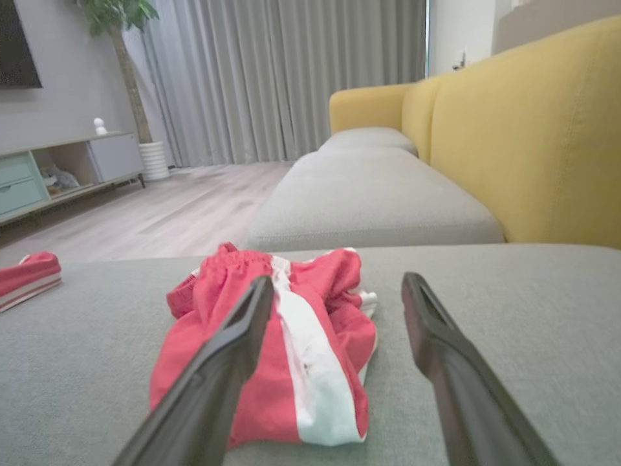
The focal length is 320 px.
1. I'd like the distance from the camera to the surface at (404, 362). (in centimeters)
The camera is 23.1 cm from the surface at (404, 362).
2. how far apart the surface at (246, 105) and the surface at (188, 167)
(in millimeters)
~1024 mm
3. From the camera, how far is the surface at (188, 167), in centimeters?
That's 399.5 cm.
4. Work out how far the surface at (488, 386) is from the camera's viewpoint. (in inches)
Close to 2.4 in.
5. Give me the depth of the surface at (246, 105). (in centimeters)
Estimated at 367.2 cm.
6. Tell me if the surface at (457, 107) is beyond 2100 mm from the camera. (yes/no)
no
